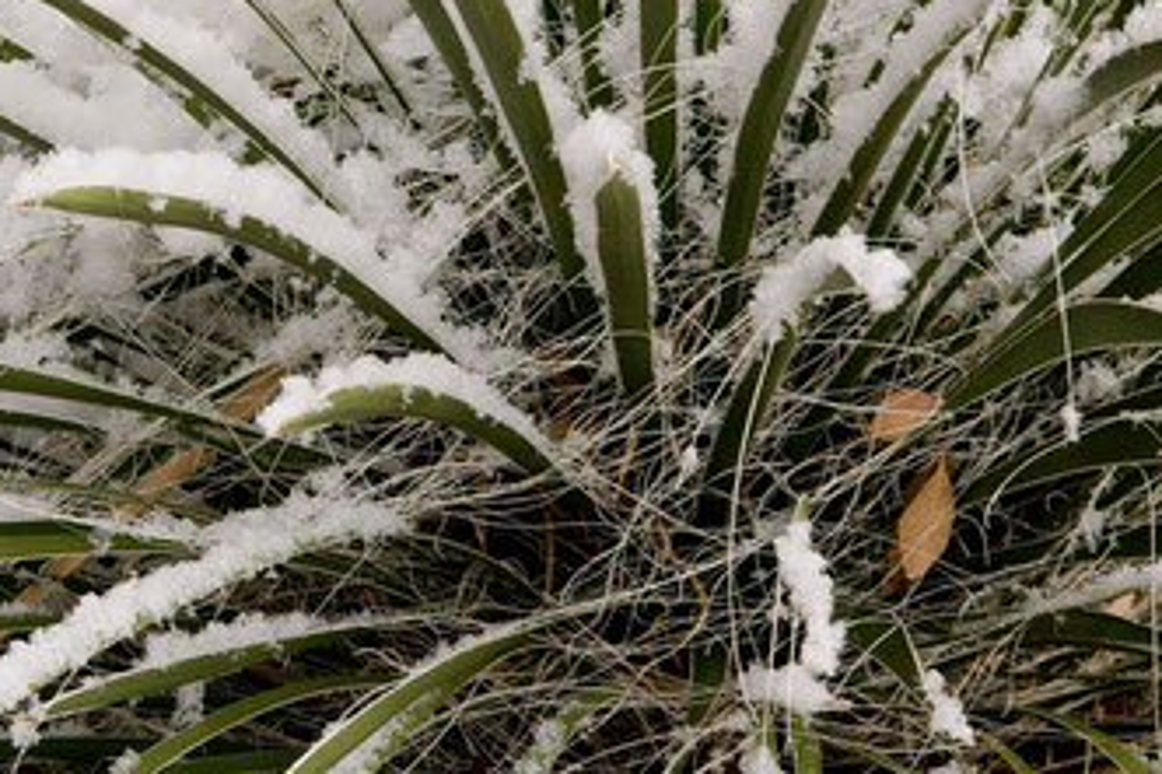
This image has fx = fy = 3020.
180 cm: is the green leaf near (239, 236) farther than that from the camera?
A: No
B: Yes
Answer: A
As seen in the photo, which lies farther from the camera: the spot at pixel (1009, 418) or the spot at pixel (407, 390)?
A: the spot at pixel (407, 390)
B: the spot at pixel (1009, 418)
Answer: B
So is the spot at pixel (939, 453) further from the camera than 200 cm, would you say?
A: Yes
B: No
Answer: B
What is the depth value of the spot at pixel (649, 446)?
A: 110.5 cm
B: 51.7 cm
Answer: A
